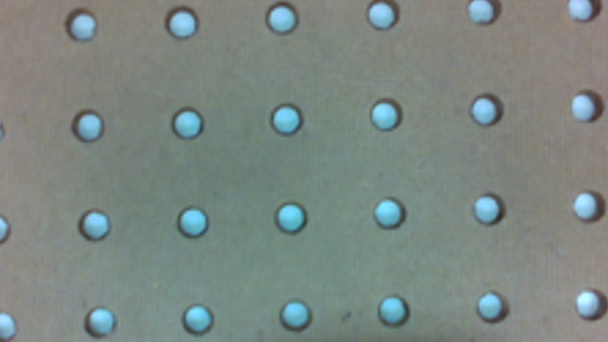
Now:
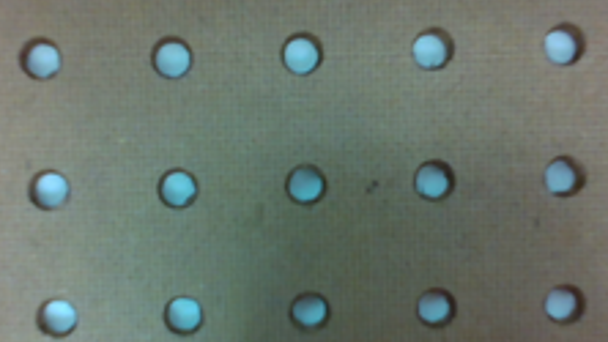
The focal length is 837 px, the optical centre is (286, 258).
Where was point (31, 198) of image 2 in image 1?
[86, 329]
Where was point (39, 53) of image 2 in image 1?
[92, 218]
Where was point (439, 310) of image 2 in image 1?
out of view
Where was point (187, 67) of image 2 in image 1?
[204, 228]
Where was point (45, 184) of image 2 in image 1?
[96, 317]
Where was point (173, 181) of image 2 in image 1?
[194, 313]
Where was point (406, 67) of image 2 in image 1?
[370, 227]
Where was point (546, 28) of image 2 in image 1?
[475, 197]
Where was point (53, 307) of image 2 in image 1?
out of view
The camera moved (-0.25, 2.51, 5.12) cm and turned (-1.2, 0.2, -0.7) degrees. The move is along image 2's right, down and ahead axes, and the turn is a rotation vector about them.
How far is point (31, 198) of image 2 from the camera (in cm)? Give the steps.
Match in image 1: (86, 329)
Lens distortion: small
With the camera's turn undone = (86, 329) rotated by (1.2, -0.2, 0.7) degrees = (82, 309)
Disparity in y = 309 - 198 = 111 px
Pixels from centre = 309 - 258 = 51 px
Depth = (focal length * move down - pixels from centre * move ahead) / disparity = (837 * 2.51 - 51 * 5.12) / 111 = (2100.87 - 261.12) / 111 = 1839.75 / 111 = 16.6 cm
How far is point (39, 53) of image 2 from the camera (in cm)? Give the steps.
Match in image 1: (92, 218)
Lens distortion: small
With the camera's turn undone = (92, 218) rotated by (1.2, -0.2, 0.7) degrees = (89, 198)
Disparity in y = 198 - 53 = 145 px
Pixels from centre = 198 - 258 = -60 px
Depth = (focal length * move down - pixels from centre * move ahead) / disparity = (837 * 2.51 - (-60) * 5.12) / 145 = (2100.87 - (-307.2)) / 145 = 2408.07 / 145 = 16.6 cm
